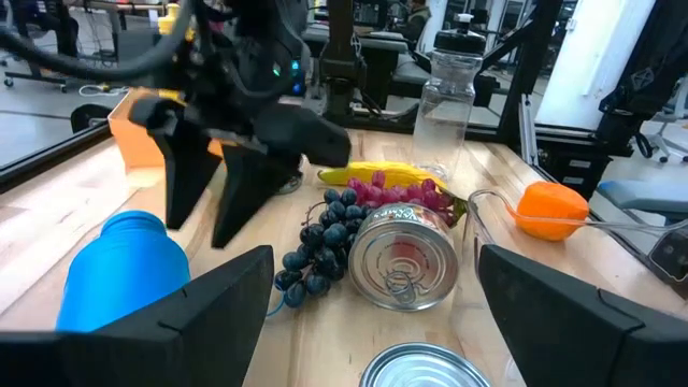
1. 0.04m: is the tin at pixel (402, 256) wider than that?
yes
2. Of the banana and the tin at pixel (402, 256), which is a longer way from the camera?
banana
